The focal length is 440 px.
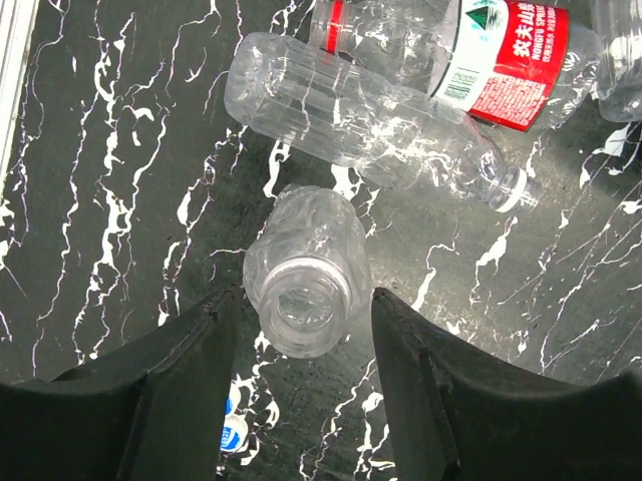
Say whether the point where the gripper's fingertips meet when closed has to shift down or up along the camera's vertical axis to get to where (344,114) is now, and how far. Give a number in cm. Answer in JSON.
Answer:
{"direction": "up", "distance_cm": 9.5}

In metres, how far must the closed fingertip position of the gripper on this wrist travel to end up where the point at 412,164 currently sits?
0.148

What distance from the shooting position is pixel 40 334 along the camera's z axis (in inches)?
15.03

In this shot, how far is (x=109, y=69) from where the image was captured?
318mm

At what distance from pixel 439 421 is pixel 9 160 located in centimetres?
39.6

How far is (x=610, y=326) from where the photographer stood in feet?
1.116

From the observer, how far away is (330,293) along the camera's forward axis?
151 mm

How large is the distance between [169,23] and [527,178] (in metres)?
0.269

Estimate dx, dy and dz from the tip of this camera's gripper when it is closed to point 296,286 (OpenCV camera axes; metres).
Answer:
(-0.002, -0.003, 0.001)

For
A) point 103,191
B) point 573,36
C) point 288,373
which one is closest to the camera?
point 573,36

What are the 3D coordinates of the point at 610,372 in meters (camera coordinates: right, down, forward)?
(0.233, 0.106, 0.350)

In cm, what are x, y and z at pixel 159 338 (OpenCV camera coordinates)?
(-3.6, 2.2, 9.6)

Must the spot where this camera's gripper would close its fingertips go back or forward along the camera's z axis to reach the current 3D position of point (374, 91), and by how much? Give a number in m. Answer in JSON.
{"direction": "forward", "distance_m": 0.113}

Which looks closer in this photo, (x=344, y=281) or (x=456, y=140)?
(x=344, y=281)

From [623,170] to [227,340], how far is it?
31.4 cm

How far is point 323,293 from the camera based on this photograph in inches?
5.92

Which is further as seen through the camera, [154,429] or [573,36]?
[573,36]

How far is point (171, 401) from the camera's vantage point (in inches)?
2.99

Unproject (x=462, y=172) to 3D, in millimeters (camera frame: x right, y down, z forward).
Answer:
(86, -41, 265)

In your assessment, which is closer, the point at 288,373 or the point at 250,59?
the point at 250,59

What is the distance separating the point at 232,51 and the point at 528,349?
1.059ft

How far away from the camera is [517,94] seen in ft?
0.852

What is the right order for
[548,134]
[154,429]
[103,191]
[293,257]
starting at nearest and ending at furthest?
1. [154,429]
2. [293,257]
3. [548,134]
4. [103,191]

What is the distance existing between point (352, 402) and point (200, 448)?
298 millimetres

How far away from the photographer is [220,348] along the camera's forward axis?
0.117 metres

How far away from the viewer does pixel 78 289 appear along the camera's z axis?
367mm

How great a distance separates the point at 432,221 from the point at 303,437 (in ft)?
0.734
